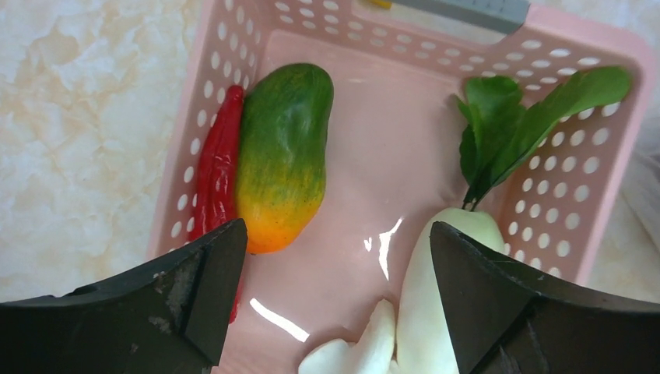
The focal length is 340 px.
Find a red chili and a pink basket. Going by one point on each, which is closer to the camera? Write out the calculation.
Red chili: pixel (214, 210), depth ≈ 18.1 cm
Pink basket: pixel (397, 65), depth ≈ 23.0 cm
Compare the depths: 18.1 < 23.0
Answer: red chili
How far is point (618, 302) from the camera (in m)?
0.063
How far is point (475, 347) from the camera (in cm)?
9.9
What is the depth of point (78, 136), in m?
0.243
